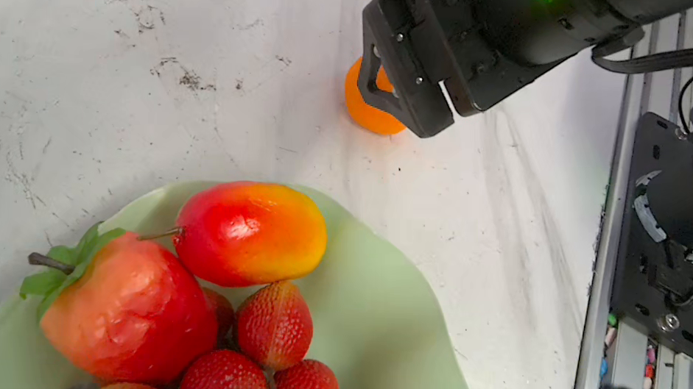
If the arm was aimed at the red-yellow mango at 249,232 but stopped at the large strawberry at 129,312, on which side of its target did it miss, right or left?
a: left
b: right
a
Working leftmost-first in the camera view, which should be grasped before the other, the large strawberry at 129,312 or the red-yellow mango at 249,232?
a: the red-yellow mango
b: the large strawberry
b
